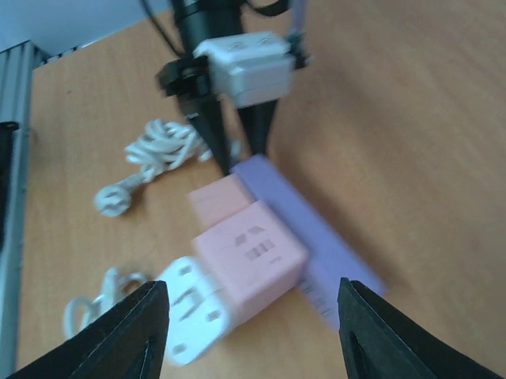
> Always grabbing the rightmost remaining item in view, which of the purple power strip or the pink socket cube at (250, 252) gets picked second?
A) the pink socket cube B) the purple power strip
A
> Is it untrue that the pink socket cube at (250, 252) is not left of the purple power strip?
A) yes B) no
A
